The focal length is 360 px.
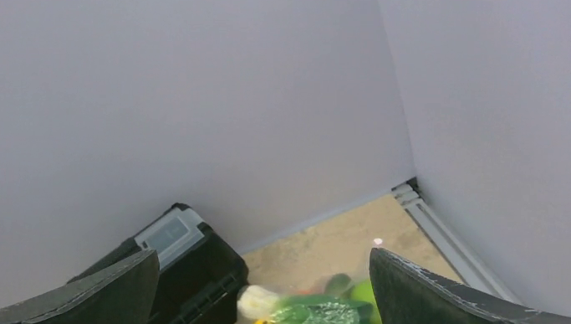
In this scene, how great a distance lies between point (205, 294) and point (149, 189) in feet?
0.848

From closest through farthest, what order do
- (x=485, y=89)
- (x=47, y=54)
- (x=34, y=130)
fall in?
(x=485, y=89) < (x=47, y=54) < (x=34, y=130)

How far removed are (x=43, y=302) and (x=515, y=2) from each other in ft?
1.432

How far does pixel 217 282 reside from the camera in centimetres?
64.1

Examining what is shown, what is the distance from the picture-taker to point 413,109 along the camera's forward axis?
2.361 feet

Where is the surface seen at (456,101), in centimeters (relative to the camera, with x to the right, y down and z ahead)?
(25.0, -8.8, 54.5)

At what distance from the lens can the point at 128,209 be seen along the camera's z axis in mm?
764

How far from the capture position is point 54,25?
571 millimetres

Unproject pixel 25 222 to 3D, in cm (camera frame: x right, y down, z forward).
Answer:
(-55.0, 12.7, 73.0)

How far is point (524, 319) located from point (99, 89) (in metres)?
0.696

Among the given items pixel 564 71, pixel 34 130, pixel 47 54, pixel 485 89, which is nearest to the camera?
pixel 564 71

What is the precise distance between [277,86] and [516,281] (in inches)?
20.48

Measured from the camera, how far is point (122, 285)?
0.101m

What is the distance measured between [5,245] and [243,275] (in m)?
0.538

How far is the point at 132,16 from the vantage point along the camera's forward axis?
0.589 m

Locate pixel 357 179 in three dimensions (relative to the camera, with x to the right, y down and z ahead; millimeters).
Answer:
(164, 41, 847)

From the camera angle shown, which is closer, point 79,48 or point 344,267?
point 79,48

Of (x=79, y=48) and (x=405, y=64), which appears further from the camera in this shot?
(x=405, y=64)

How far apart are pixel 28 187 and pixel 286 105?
1.782 ft

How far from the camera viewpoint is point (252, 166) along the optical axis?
0.774m

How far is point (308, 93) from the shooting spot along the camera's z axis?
2.361 feet

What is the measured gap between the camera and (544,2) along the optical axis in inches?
12.96
